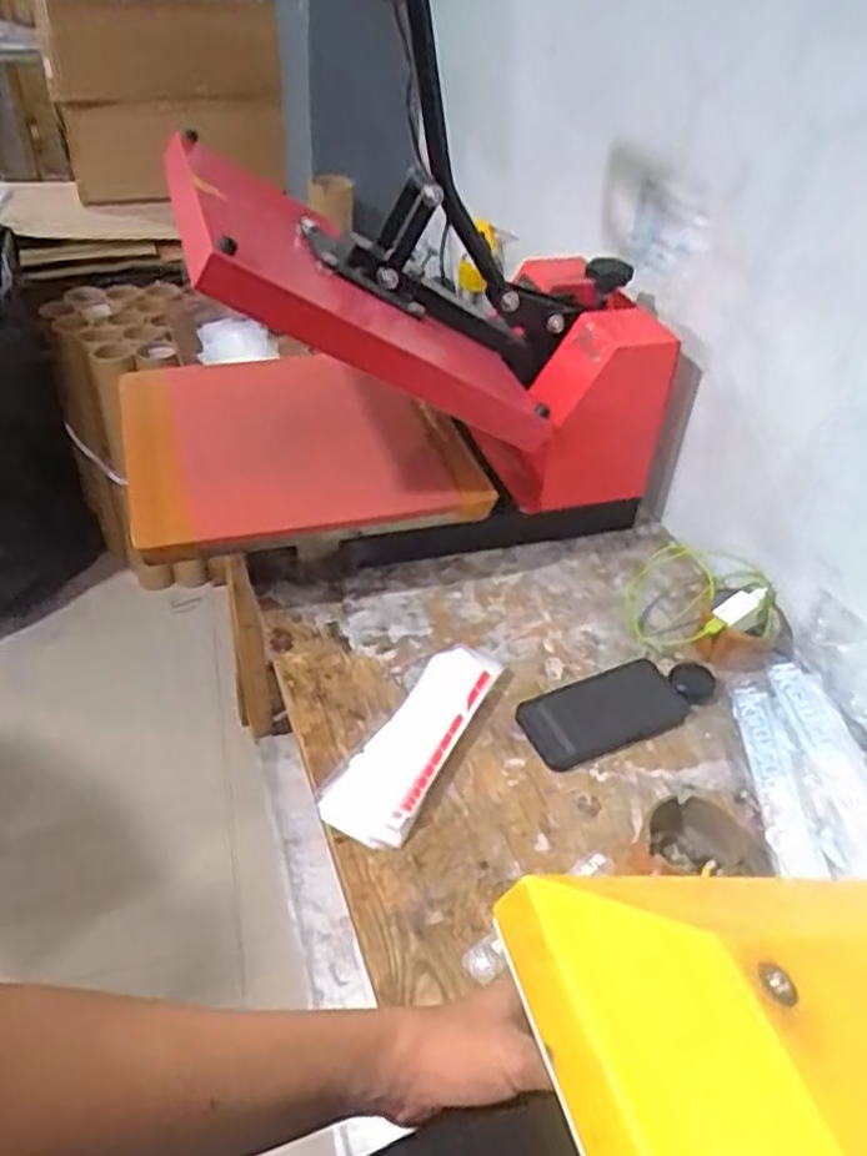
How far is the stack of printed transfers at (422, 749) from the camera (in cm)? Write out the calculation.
Edges: (463, 647), (352, 839)
True size across the line of sight ≈ 21.6 cm
Size in pixels = √((463 − 352)² + (839 − 647)²) = 222 px
Focal length ≈ 860 px
Distance = focal length × true size / size in pixels = 860 × 21.6 / 222 = 83.7 cm
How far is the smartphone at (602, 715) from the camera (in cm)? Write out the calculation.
Edges: (529, 743), (672, 687)
True size across the line of sight ≈ 15.6 cm
Size in pixels = √((672 − 529)² + (743 − 687)²) = 154 px
Distance = focal length × true size / size in pixels = 860 × 15.6 / 154 = 87.1 cm
